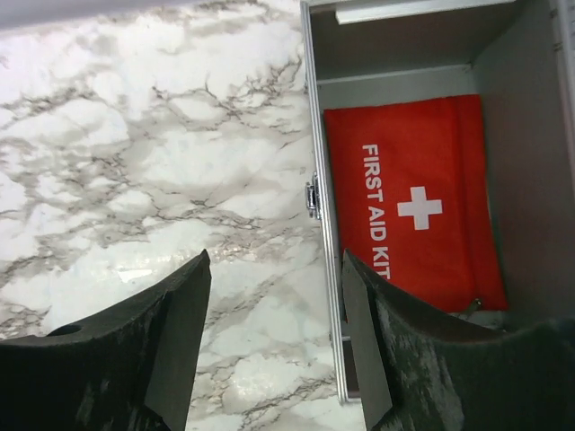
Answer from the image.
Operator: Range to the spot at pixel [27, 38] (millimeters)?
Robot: 360 mm
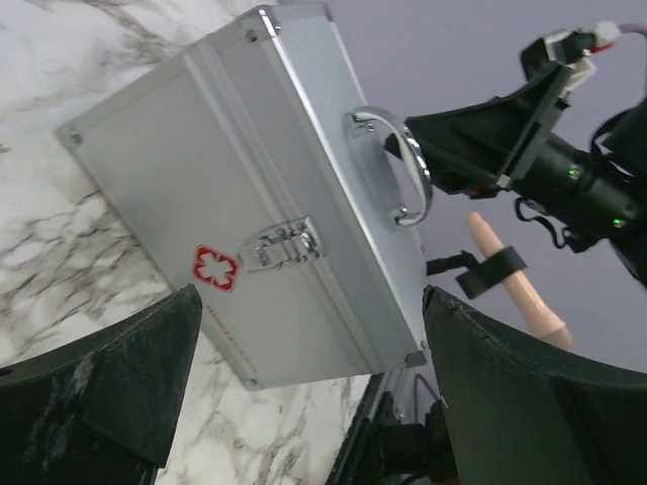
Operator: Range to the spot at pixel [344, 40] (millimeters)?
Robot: 719 mm
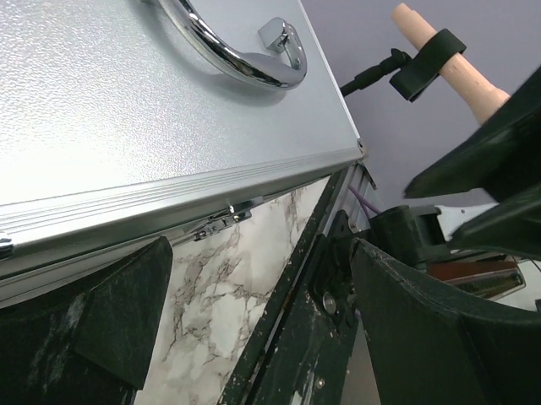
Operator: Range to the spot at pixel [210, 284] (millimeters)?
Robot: 298 mm
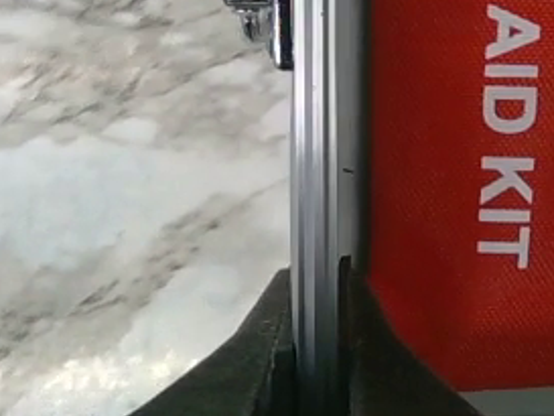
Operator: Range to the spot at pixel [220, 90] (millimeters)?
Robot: 210 mm
